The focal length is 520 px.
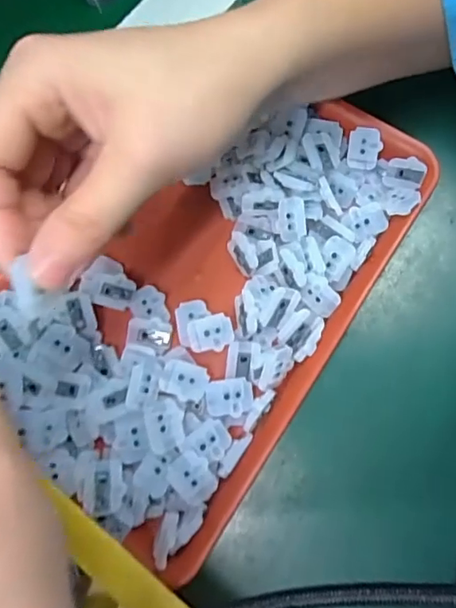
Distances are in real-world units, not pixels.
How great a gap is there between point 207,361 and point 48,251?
0.367 ft

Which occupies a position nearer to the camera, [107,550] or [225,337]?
[107,550]

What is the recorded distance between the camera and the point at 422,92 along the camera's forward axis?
0.862 feet

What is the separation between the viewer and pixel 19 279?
0.178m

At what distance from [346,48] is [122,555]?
0.721 ft

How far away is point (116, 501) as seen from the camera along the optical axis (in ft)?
0.790

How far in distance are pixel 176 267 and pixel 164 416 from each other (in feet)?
0.245

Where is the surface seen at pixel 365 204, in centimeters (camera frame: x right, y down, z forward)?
(7.1, -5.2, 25.7)

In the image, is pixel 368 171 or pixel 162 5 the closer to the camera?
pixel 368 171

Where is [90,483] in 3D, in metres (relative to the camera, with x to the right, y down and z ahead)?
(-0.057, 0.074, 0.243)

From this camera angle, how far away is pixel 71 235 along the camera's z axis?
0.170 meters

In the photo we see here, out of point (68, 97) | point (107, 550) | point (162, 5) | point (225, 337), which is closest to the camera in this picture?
point (68, 97)

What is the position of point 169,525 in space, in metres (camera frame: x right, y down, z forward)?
(-0.023, 0.091, 0.241)

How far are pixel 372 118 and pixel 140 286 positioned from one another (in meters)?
0.149

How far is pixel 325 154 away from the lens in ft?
0.848

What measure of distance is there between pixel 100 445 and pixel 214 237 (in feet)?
0.369

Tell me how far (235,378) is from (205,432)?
27 mm

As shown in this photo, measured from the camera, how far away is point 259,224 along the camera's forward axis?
10.62 inches

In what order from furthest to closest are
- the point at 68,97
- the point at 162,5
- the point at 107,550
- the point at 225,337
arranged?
the point at 162,5 > the point at 225,337 > the point at 107,550 > the point at 68,97

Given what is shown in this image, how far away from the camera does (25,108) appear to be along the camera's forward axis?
0.542ft

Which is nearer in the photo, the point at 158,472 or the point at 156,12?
the point at 158,472

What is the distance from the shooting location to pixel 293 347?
249mm

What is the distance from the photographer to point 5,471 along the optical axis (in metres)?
0.173
